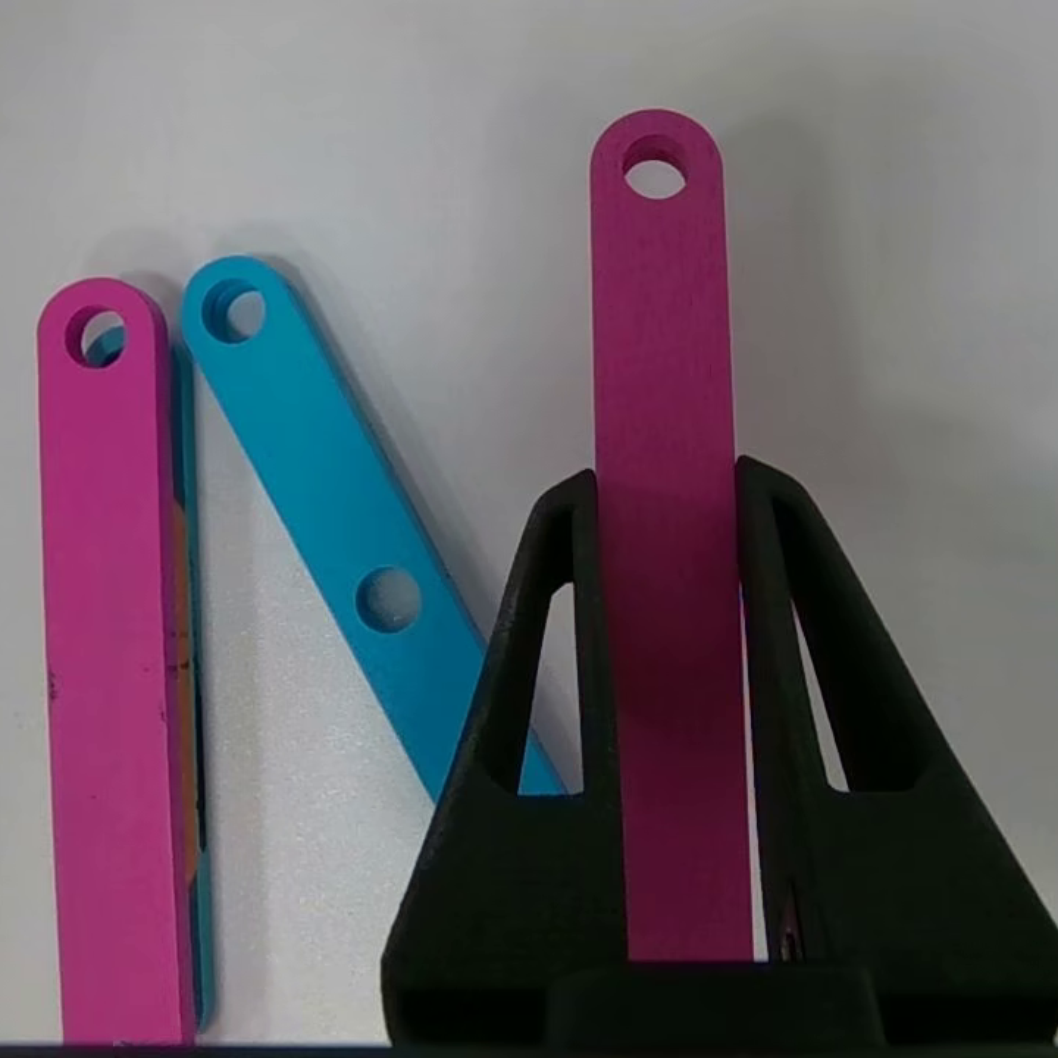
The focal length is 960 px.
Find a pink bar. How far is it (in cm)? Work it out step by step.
Pixel: (105, 423)
Edges: (48, 664), (177, 659)
Size in the image = √((177 − 48)² + (664 − 659)²) = 129 px
True size ≈ 2.0 cm
Depth = focal length × true size ÷ size in the image = 960 × 2.0 ÷ 129 = 14.9 cm
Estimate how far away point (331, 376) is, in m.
0.146
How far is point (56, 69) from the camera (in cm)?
15.7
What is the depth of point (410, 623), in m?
0.145
